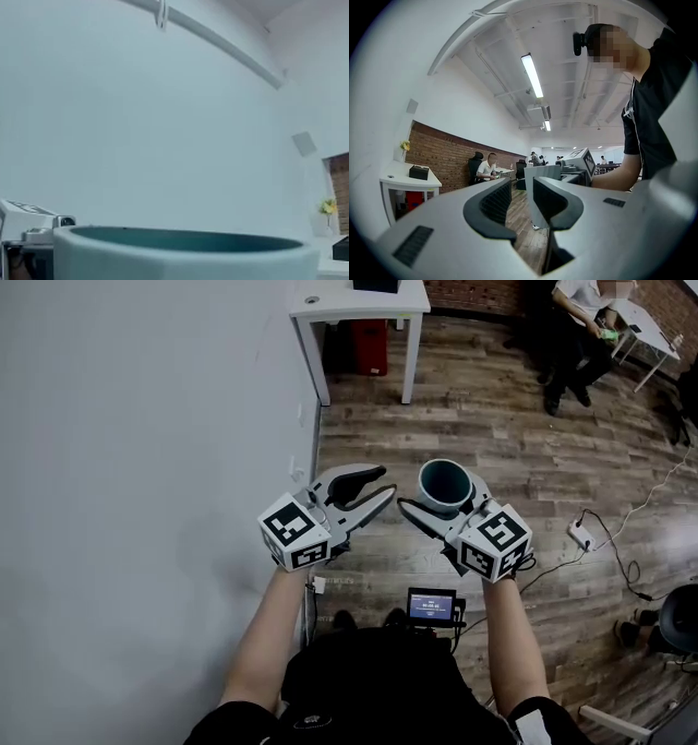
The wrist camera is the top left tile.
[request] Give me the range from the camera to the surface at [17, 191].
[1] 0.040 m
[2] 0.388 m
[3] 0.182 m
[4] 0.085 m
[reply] [2]
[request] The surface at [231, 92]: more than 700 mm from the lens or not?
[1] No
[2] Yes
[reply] [2]
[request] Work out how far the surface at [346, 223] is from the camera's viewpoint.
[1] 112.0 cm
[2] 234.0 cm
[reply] [1]
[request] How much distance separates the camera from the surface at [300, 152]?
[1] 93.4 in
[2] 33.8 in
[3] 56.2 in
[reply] [3]
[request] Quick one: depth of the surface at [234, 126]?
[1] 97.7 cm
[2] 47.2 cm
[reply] [1]
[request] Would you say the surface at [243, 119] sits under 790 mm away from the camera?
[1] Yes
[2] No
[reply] [2]
